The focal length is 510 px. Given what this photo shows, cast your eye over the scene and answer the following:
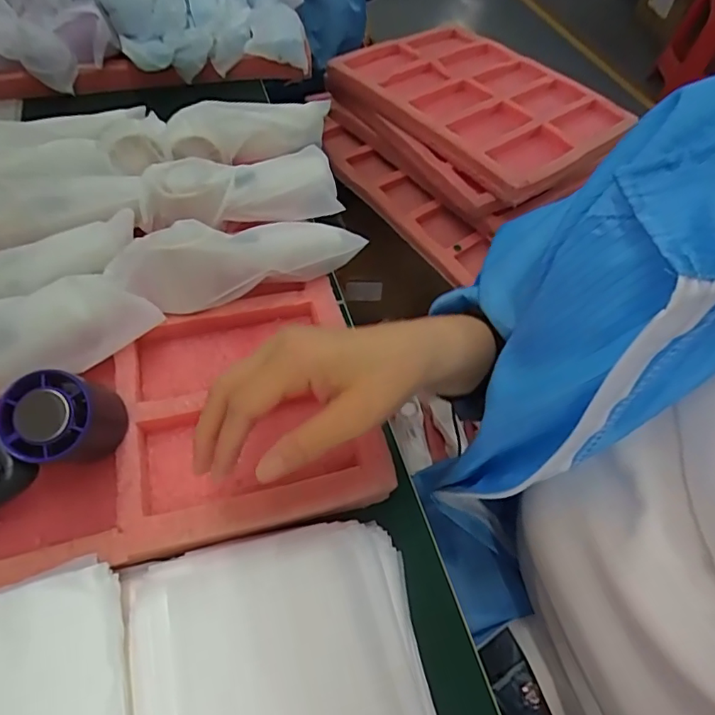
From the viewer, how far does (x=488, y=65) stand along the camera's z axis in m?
0.984

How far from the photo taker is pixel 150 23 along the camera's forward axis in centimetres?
60.9

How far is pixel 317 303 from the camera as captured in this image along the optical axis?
42.4cm

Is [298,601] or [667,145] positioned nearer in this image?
[667,145]

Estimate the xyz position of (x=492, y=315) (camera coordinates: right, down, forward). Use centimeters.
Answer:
(9.3, -2.9, 35.1)

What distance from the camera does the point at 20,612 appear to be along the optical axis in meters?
0.269

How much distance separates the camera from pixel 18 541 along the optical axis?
0.311 metres

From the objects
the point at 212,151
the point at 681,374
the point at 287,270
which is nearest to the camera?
the point at 681,374

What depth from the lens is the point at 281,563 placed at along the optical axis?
304 mm

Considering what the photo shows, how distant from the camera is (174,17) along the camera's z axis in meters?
0.607

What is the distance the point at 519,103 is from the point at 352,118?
11.72 inches

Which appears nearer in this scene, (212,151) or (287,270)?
(287,270)

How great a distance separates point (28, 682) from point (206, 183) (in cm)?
36.0

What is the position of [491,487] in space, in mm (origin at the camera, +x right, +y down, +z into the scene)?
(79, 76, 299)

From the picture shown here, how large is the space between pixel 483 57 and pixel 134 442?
1006mm

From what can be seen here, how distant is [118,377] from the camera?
1.209ft

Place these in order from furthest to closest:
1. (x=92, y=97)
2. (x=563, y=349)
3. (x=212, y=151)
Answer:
(x=92, y=97), (x=212, y=151), (x=563, y=349)

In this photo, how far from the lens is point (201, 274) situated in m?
0.386

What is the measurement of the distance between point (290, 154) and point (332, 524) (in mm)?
361

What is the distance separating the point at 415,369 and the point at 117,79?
1.972 feet

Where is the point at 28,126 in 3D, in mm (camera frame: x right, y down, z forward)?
(-298, -209, 463)

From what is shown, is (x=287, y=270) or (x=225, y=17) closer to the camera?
(x=287, y=270)

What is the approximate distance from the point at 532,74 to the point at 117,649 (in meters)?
1.042
